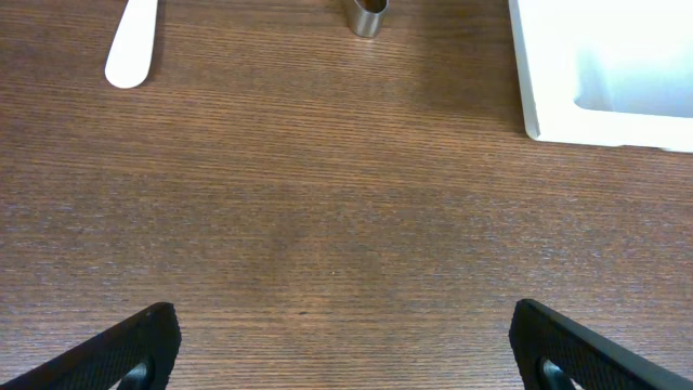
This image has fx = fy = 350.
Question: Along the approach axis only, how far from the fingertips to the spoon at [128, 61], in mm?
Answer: 134 mm more.

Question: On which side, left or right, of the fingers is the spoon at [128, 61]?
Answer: Easy: left.

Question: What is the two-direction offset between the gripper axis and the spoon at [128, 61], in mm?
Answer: It's 120 mm left and 55 mm up.

